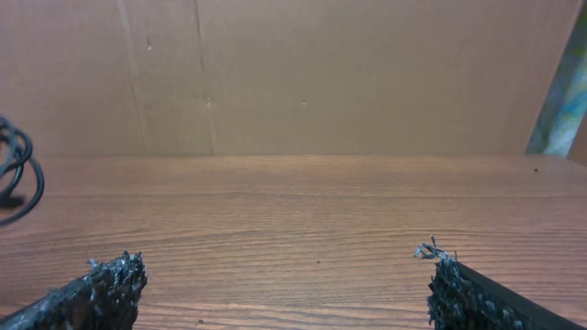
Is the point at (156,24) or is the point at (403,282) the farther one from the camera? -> The point at (156,24).
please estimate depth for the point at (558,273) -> 329 millimetres.
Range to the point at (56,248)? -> 378 millimetres.
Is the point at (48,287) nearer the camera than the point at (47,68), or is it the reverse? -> The point at (48,287).
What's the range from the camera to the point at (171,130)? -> 625 millimetres.
